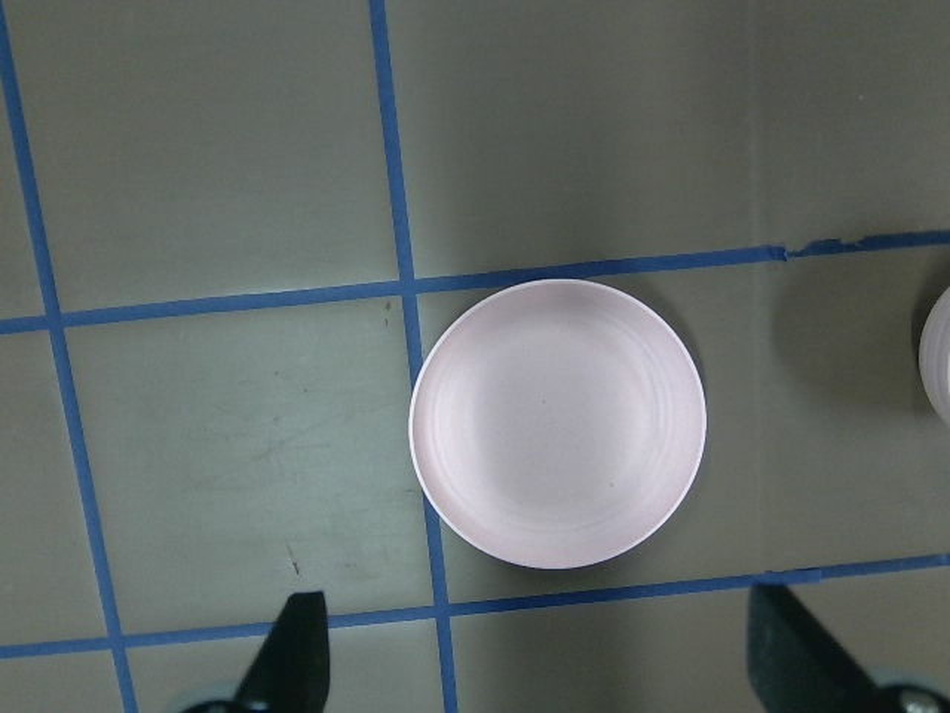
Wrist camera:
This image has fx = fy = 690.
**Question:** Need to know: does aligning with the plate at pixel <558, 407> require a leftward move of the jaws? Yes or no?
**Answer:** no

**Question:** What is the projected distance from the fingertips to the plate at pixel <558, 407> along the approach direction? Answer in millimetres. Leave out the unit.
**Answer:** 322

